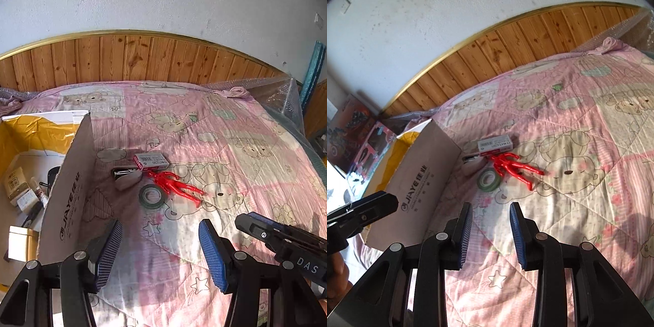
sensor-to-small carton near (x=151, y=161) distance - 13.4 in
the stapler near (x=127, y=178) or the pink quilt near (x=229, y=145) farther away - the pink quilt
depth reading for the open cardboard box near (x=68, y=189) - 7.8 in
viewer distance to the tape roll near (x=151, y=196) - 12.2 in
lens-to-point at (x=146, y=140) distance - 16.6 in
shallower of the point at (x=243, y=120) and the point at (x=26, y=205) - the point at (x=26, y=205)
